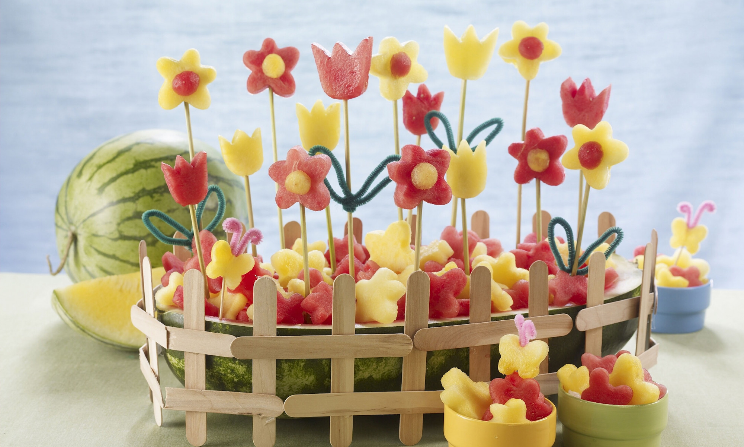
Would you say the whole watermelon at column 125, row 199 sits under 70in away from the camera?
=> Yes.
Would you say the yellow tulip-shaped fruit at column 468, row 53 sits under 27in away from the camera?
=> No.
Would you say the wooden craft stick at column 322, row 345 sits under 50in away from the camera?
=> Yes.
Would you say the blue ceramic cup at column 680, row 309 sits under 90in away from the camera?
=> Yes.
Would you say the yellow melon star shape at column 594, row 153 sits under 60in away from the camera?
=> Yes.
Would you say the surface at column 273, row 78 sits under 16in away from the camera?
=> No.
